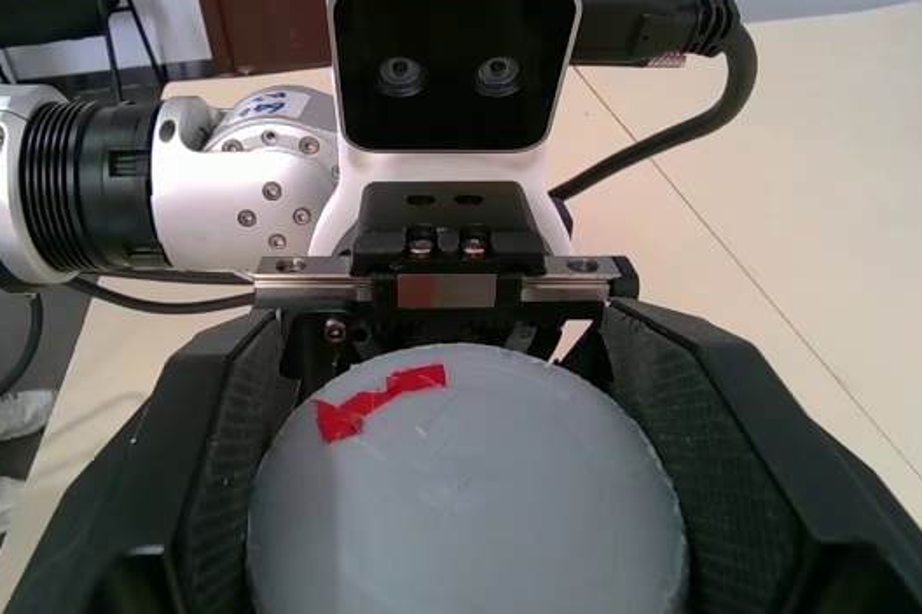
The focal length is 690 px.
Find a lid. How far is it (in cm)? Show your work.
Location: (461, 518)
Edges: (248, 513), (681, 513)
Apparent span = 681 - 248 = 433 px
True span ≈ 4.5 cm
Distance from the camera = focal length · true span / apparent span = 690 · 4.5 / 433 = 7.2 cm
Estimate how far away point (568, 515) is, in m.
0.07
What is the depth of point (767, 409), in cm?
6.5
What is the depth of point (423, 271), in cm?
12.1
